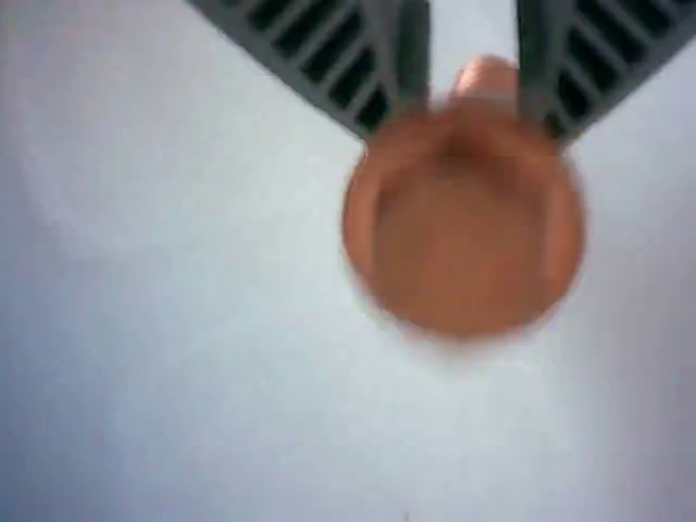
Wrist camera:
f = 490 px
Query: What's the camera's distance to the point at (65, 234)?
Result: Close to 156 mm.
